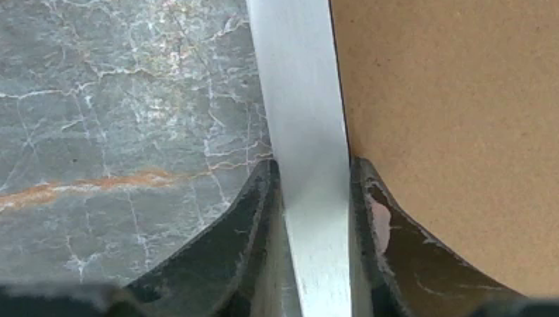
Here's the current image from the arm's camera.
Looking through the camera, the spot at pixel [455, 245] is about 6.8 inches away.
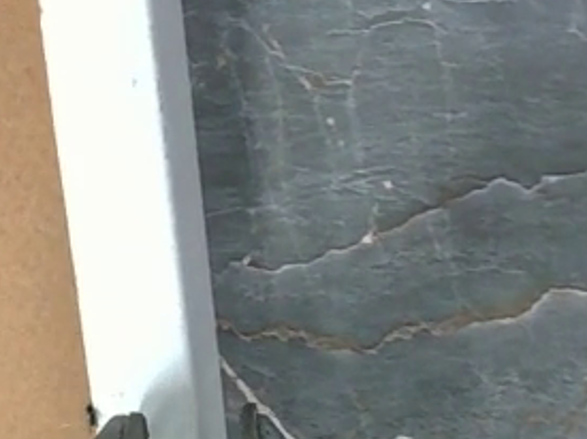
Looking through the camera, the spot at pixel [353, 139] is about 6.6 inches away.
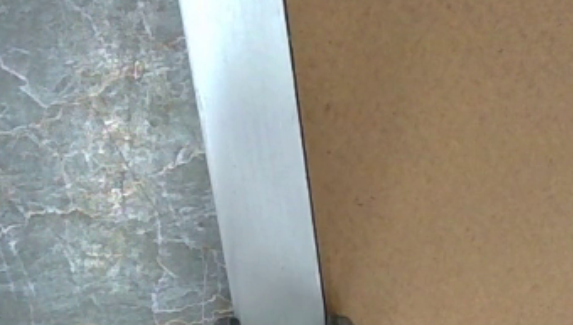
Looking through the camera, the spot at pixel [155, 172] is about 6.3 inches away.
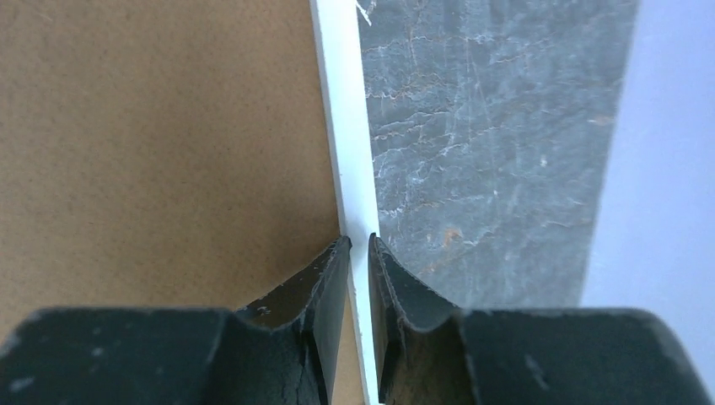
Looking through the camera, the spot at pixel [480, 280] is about 10.4 inches away.
